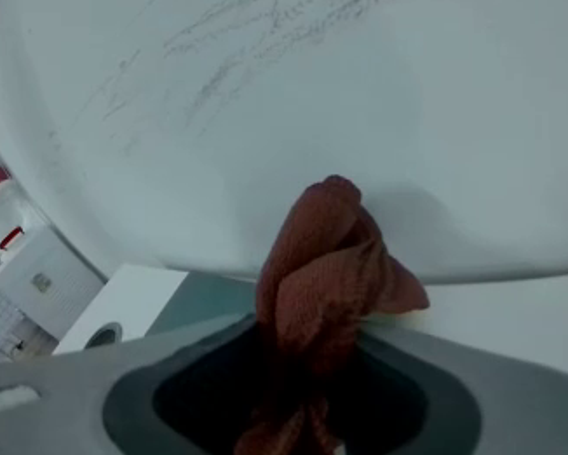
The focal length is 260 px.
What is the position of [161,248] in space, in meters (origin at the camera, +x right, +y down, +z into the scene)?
(-0.158, 0.030, 0.323)

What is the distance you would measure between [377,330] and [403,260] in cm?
7.5

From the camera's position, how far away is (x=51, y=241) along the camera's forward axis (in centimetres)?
78.3

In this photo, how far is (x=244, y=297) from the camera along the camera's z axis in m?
0.192

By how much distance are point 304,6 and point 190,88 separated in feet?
0.263

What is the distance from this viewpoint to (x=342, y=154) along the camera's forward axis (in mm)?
122

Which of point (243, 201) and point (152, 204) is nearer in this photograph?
point (243, 201)

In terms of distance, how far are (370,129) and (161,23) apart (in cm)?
12.3

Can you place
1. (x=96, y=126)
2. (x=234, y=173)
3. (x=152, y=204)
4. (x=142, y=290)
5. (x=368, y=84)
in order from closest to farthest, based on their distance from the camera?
1. (x=368, y=84)
2. (x=234, y=173)
3. (x=96, y=126)
4. (x=152, y=204)
5. (x=142, y=290)

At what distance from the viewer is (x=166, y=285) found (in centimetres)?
27.1

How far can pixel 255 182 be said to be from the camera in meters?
0.163

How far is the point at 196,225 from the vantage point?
0.777ft

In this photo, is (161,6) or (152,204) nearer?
(161,6)

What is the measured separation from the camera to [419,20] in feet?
0.224

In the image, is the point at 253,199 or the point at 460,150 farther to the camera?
the point at 253,199

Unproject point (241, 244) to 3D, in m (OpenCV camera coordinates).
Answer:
(-0.036, 0.015, 0.222)

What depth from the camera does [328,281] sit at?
0.308 ft

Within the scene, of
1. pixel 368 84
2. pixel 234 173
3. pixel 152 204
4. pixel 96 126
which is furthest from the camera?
pixel 152 204

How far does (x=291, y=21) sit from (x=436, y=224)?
119 mm

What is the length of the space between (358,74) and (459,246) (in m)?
0.105

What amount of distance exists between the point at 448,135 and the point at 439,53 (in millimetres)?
34

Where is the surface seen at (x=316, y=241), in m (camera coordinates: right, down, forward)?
(0.013, 0.006, 0.107)

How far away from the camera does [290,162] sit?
0.459 ft
